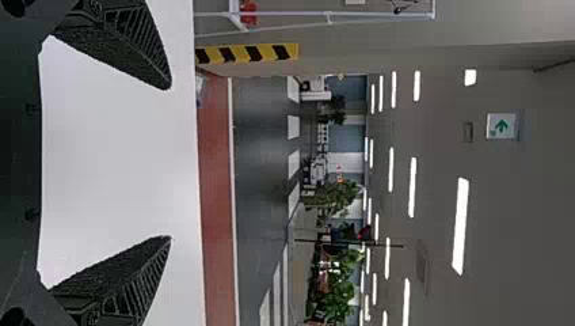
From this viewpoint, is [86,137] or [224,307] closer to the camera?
[86,137]

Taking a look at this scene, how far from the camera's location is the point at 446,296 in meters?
4.21

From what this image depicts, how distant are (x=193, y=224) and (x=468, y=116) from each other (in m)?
4.00

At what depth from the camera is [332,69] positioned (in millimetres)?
2430

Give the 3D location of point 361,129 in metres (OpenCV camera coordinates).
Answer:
(2.618, -1.137, 10.439)

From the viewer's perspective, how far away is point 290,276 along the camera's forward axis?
22.306 feet

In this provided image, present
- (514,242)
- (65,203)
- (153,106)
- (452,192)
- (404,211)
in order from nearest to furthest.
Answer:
(65,203)
(153,106)
(514,242)
(452,192)
(404,211)

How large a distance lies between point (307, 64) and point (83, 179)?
2.05m

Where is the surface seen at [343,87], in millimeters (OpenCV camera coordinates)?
(1979, -2615, 10364)

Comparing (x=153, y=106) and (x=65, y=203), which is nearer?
(x=65, y=203)

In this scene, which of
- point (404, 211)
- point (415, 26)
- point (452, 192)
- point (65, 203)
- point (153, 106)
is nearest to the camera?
point (65, 203)

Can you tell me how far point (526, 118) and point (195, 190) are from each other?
9.974 feet

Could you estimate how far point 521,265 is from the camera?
8.469ft

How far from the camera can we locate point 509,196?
109.01 inches

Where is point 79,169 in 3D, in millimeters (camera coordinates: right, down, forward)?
(-202, 7, 283)

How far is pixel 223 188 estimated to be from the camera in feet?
9.71

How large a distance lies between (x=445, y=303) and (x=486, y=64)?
11.610ft

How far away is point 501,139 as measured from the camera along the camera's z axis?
2911mm

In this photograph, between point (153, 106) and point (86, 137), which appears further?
point (153, 106)

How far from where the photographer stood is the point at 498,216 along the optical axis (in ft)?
9.68

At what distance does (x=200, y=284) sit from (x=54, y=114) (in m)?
0.39

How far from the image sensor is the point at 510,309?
2.73m

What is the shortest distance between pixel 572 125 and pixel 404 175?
15.920 ft
